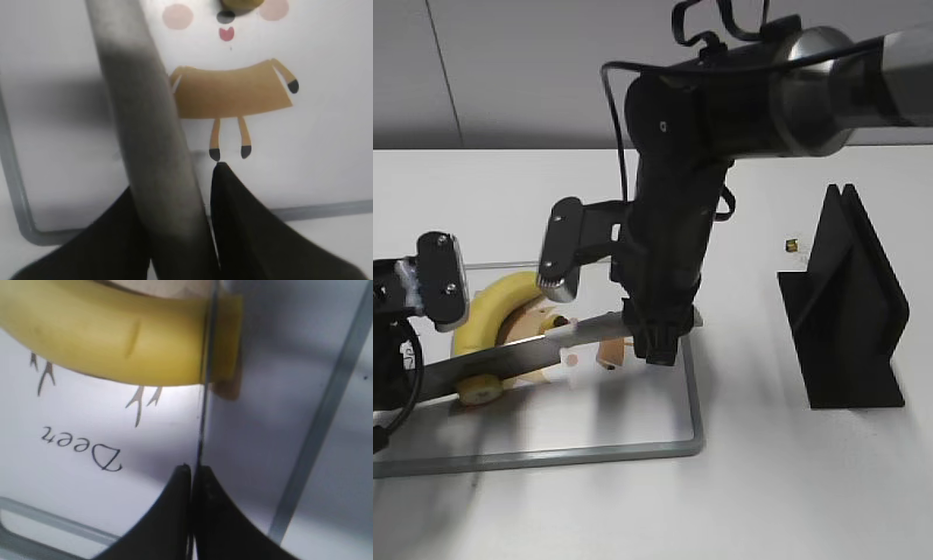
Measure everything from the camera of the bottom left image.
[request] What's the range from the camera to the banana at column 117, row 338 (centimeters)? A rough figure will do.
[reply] 9
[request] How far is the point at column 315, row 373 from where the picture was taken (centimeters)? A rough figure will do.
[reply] 12
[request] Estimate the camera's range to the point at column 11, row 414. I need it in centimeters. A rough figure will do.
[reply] 13
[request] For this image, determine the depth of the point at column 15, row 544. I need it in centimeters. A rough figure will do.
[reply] 16
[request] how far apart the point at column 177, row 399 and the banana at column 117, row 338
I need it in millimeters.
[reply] 45
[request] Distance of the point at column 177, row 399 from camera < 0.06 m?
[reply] No.
